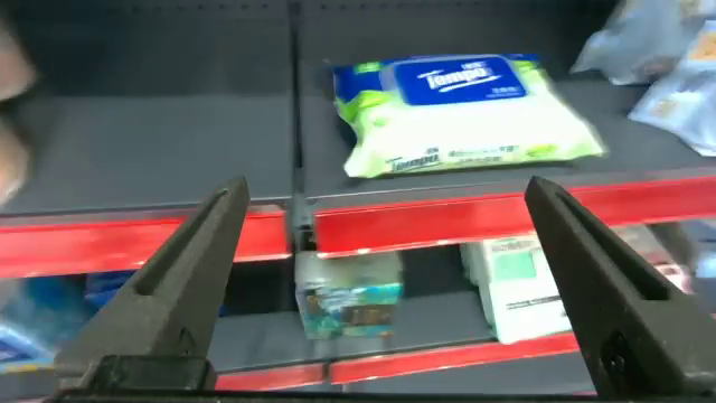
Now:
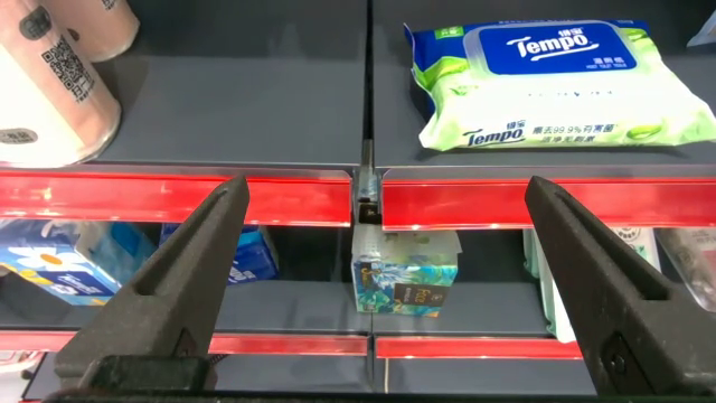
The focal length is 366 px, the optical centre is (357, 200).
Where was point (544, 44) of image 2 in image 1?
[449, 77]
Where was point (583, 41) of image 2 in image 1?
[482, 74]
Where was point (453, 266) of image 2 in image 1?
[397, 284]
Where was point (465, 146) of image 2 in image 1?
[389, 172]
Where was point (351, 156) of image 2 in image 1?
[284, 189]
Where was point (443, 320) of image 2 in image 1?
[394, 337]
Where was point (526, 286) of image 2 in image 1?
[467, 294]
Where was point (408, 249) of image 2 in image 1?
[351, 272]
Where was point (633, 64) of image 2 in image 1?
[523, 92]
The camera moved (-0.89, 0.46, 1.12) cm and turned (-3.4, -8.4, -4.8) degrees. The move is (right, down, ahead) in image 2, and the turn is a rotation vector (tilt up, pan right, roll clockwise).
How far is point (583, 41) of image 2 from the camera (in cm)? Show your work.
In image 1: (482, 74)
Lens distortion: small
With the camera's turn undone = (482, 74) rotated by (3.4, 8.4, 4.8) degrees = (562, 54)
Shift in x = 562 - 583 = -21 px
Pixels from centre = 562 - 357 = 205 px
Depth = (focal length × move right - pixels from centre × move ahead) / shift = (366 × (-0.89) - 205 × 1.12) / (-21) = (-325.74 - 229.6) / (-21) = -555.34 / (-21) = 26.4 cm
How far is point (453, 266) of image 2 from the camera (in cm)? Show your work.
In image 1: (397, 284)
Lens distortion: small
With the camera's turn undone = (397, 284) rotated by (3.4, 8.4, 4.8) degrees = (445, 269)
Shift in x = 445 - 453 = -8 px, too small to triangulate
Depth ≈ 44.8 cm
